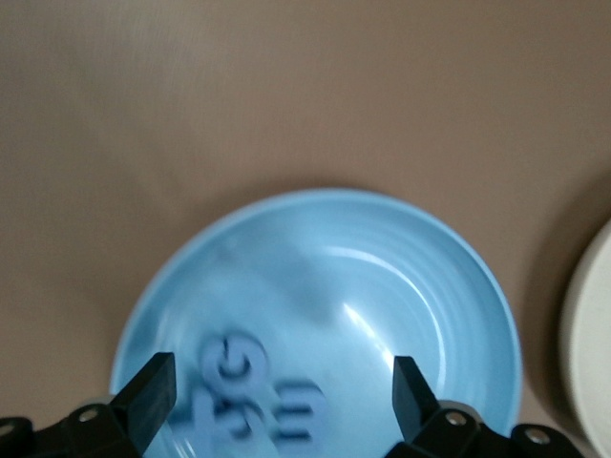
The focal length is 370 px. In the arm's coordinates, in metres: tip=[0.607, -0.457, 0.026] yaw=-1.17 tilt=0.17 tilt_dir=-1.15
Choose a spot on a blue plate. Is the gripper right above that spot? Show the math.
Blue plate: at (284, 310)
Going straight down, the gripper lands at: (279, 349)
Offset right in the image ~ 0.003 m
Offset up in the image ~ 0.020 m
Image right, in the arm's axes = (cos(yaw), sin(yaw)) = (cos(-1.17), sin(-1.17)) = (0.390, -0.921)
Image up, in the arm's axes = (-sin(yaw), cos(yaw)) = (0.921, 0.390)
Move = offset right * image right + offset up * image up = 0.003 * (0.390, -0.921) + 0.020 * (0.921, 0.390) = (0.020, 0.005) m
Target = tip + move = (0.607, -0.457) + (0.020, 0.005) = (0.627, -0.452) m
Length of the move = sqrt(0.020**2 + 0.005**2) = 0.021 m
Lined up (within 0.02 m)? 0.021 >= 0.02, so no
